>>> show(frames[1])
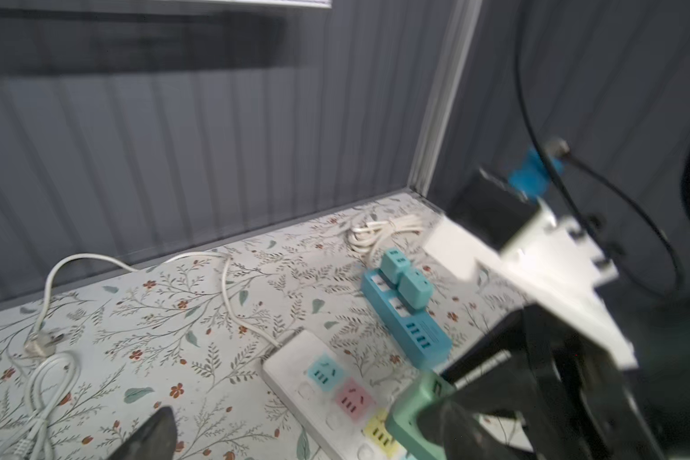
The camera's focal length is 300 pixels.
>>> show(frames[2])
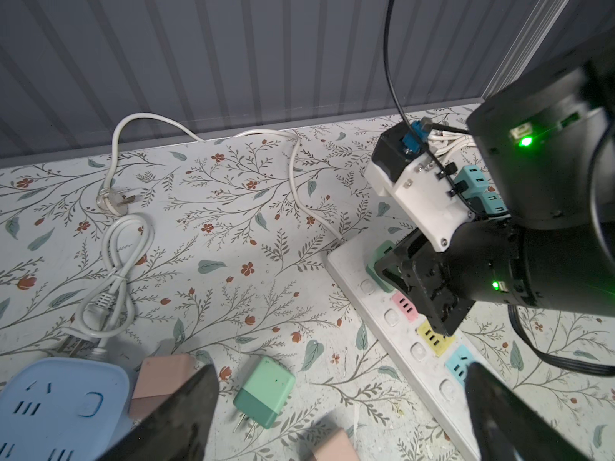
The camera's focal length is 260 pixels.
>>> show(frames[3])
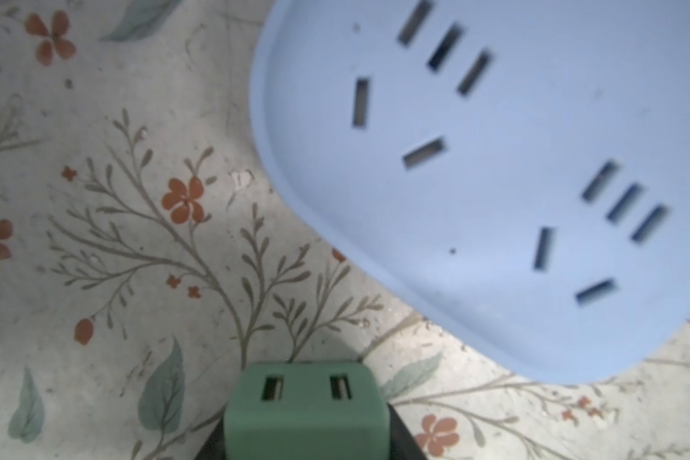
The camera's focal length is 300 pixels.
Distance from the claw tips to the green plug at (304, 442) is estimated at 2.4 cm.
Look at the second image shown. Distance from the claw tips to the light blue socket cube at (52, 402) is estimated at 27.9 cm.
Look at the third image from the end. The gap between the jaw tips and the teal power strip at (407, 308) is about 36.7 cm.
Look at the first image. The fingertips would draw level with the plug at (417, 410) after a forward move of 6.3 cm.
